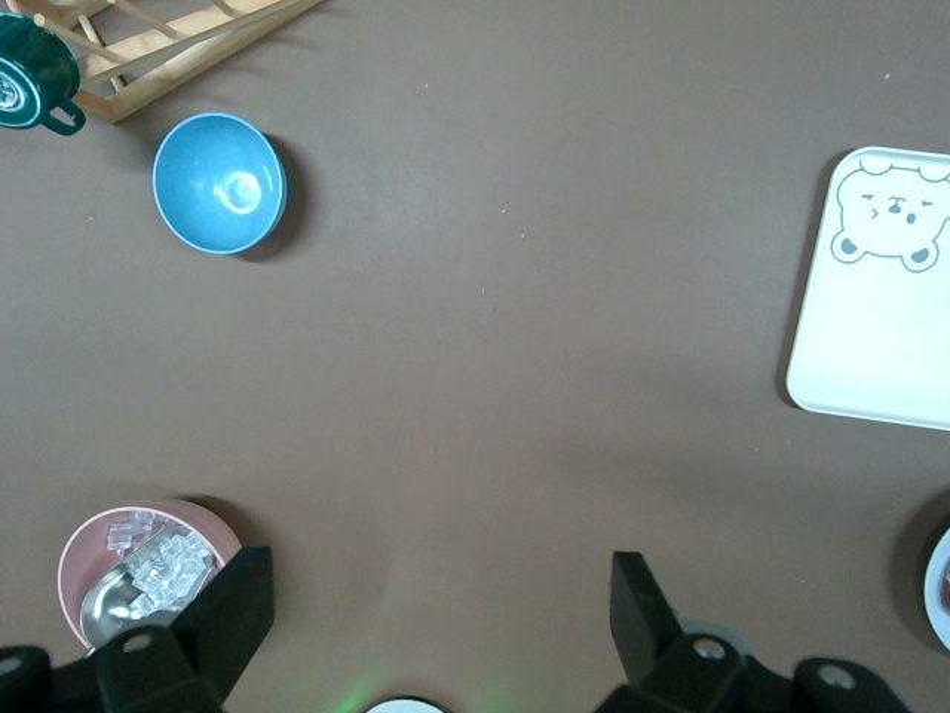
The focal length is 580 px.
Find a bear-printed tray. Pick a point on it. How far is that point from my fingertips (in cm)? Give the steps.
Where the fingertips would meet: at (443, 580), depth: about 16.4 cm
Bear-printed tray: at (872, 337), depth: about 59.0 cm
Ahead = object depth - fingertip depth = 59.0 - 16.4 = 42.6 cm
Right of the fingertips: about 41.6 cm
Down from the fingertips: about -8.8 cm
Straight-line distance = sqrt(ahead^2 + right^2 + down^2) = sqrt(42.6^2 + 41.6^2 + (-8.8)^2) = 60.2 cm
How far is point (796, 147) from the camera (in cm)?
57.1
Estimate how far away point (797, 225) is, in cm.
58.2
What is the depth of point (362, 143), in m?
0.604
